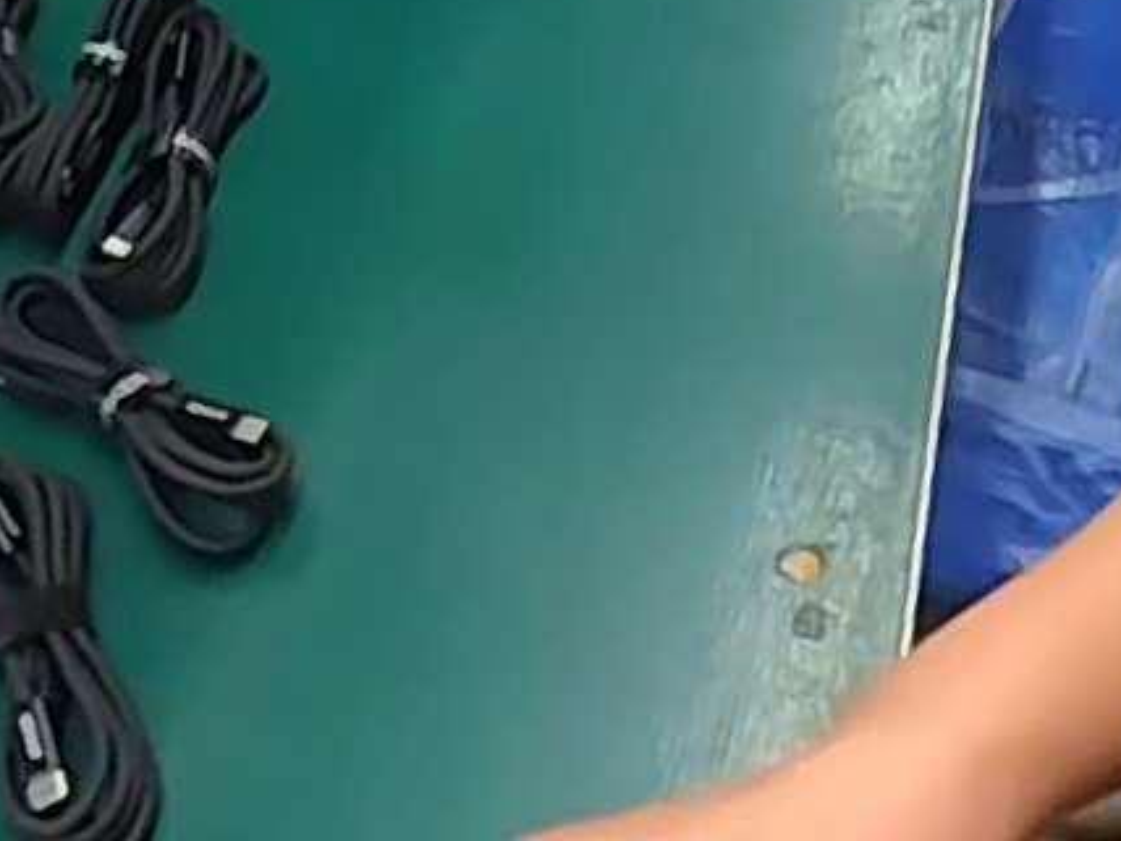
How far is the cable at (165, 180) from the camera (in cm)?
52.3
